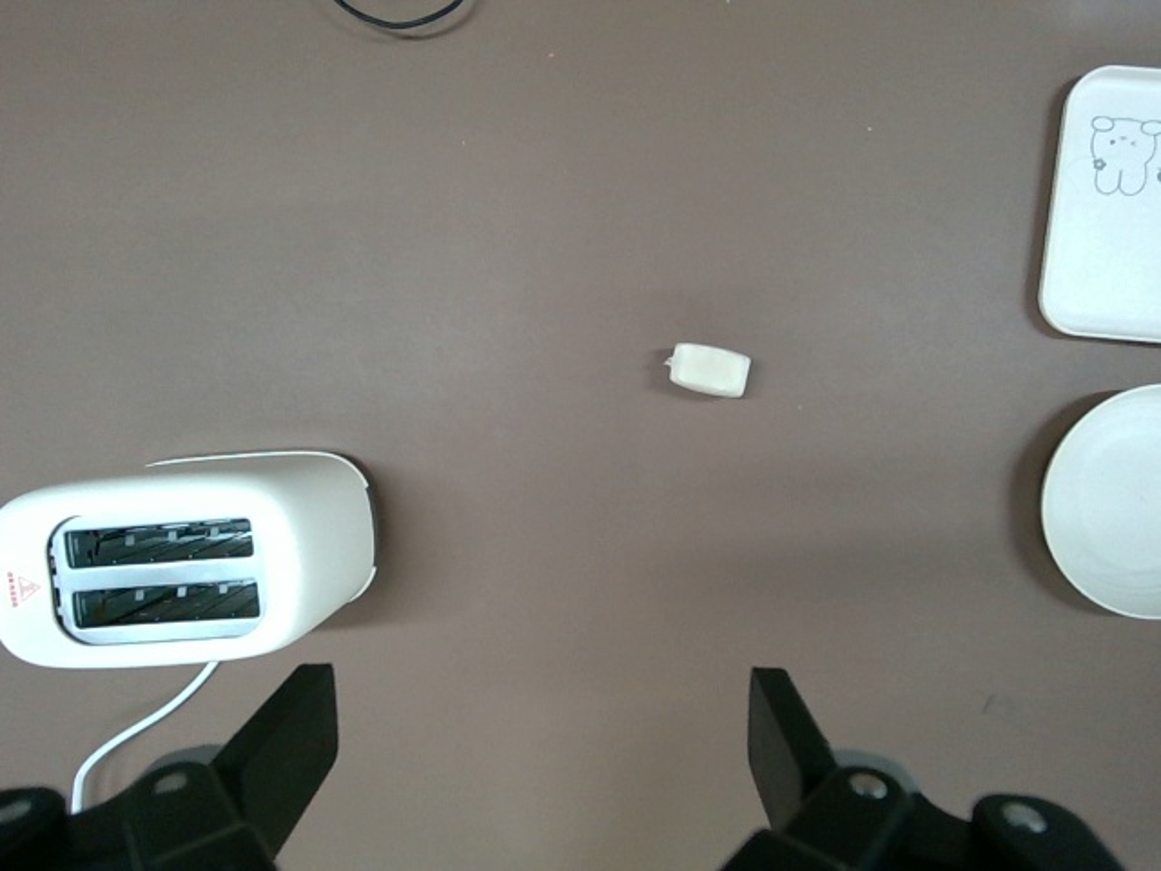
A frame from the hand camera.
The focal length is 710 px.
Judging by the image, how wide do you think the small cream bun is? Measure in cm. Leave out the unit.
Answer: 3.7
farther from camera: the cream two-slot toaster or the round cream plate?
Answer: round cream plate
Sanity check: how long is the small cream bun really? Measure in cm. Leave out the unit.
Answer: 6.9
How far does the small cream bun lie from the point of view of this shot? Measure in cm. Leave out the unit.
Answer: 56.9
